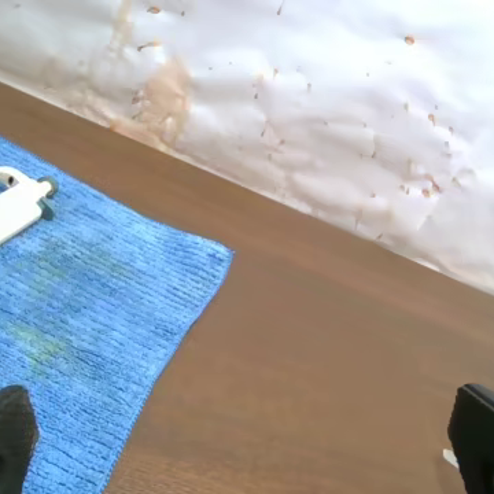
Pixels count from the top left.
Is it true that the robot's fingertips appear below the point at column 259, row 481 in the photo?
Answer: No.
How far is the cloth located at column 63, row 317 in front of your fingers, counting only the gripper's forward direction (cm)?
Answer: 17.6 centimeters from the fingertips.
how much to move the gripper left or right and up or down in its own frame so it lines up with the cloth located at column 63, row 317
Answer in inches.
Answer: It's 5.1 inches to the left and 4.2 inches down.
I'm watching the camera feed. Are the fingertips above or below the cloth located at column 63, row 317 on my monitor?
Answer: In the frame, the fingertips are below the cloth located at column 63, row 317.
